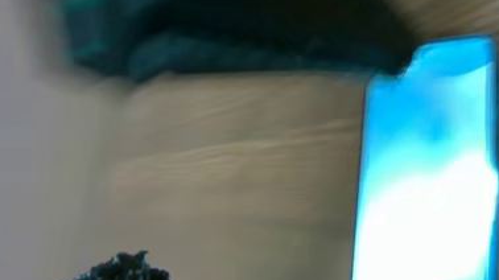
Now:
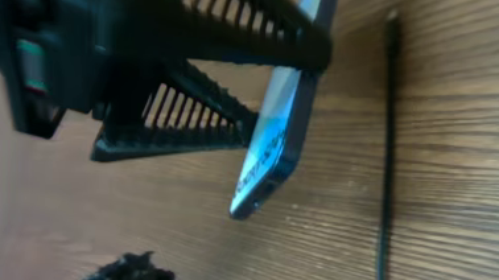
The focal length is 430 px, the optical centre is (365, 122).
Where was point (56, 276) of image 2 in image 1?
out of view
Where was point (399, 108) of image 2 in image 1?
out of view
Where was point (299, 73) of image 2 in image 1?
moved
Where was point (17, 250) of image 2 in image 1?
out of view
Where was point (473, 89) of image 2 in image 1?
out of view
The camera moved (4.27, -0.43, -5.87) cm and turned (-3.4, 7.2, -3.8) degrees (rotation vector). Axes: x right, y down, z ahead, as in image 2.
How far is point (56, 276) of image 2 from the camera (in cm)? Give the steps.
Same point in image 1: out of view, so can't triangulate
Depth ≈ 55.6 cm
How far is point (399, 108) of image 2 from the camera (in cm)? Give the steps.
Same point in image 1: out of view, so can't triangulate
Depth ≈ 27.7 cm
